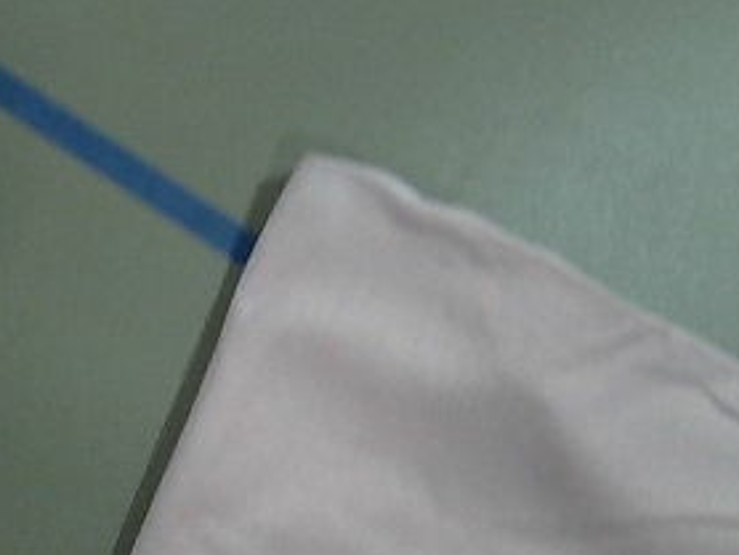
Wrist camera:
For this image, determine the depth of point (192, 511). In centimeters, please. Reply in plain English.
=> The camera sees point (192, 511) at a depth of 31.2 centimeters.
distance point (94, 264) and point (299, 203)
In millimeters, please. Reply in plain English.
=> The straight-line distance between point (94, 264) and point (299, 203) is 61 millimeters.
